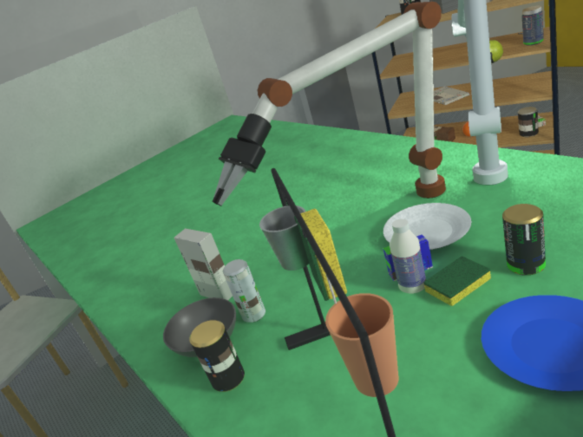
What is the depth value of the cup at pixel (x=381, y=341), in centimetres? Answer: 54.8 cm
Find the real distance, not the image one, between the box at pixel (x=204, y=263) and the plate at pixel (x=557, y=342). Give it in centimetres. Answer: 68.1 cm
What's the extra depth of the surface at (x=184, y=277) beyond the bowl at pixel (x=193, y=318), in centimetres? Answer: 20.0 cm
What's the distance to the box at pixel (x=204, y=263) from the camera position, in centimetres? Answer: 111.7 cm
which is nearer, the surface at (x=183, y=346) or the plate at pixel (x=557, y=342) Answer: the plate at pixel (x=557, y=342)
